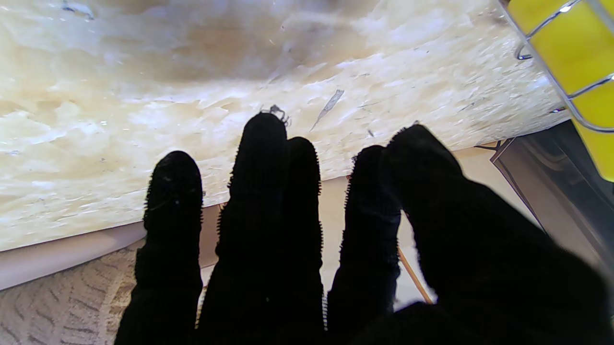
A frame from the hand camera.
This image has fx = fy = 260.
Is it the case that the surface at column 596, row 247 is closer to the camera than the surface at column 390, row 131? no
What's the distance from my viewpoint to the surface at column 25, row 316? 280 millimeters
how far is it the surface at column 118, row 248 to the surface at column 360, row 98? 357 millimeters
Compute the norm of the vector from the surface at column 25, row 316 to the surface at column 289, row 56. 391 millimeters
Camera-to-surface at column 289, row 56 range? 149 millimeters
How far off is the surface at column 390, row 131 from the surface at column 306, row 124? 148 millimeters
